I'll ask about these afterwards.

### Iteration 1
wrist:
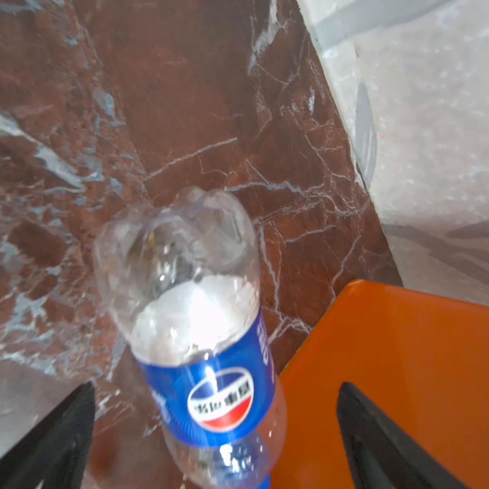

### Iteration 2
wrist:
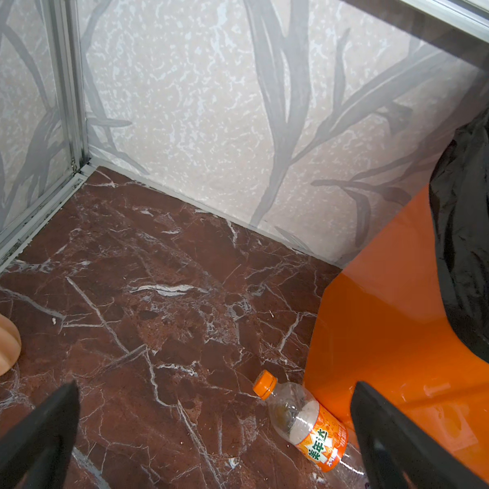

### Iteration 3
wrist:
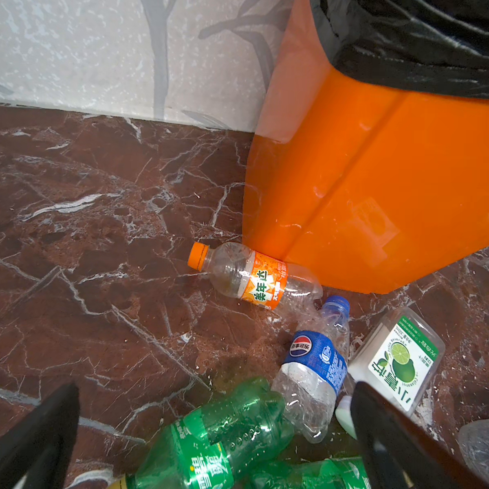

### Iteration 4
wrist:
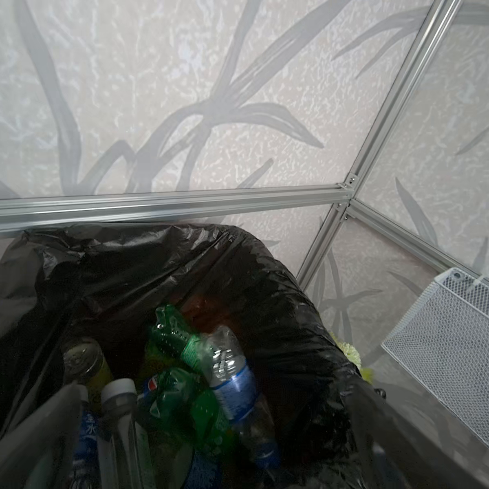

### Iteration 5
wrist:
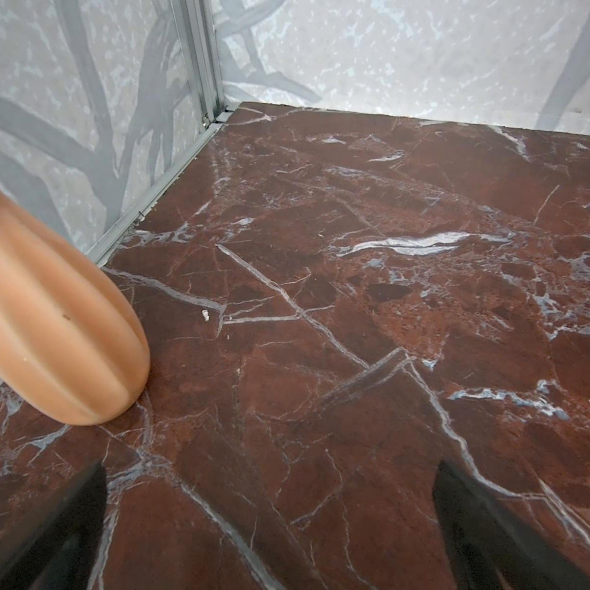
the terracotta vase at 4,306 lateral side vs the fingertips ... Left.
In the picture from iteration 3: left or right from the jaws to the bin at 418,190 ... Right.
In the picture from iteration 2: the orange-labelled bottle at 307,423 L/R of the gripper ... Right.
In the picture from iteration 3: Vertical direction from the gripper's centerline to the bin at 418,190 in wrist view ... Up.
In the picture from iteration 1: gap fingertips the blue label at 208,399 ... 0.011 m.
